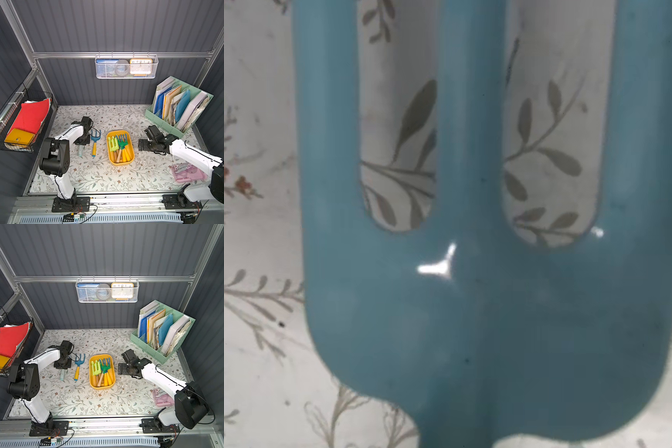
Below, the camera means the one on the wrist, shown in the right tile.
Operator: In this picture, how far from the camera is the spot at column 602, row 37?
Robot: ~10.1 cm
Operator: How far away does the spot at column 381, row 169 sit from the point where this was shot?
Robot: ~11.9 cm
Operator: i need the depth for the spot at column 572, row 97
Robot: ~10.5 cm
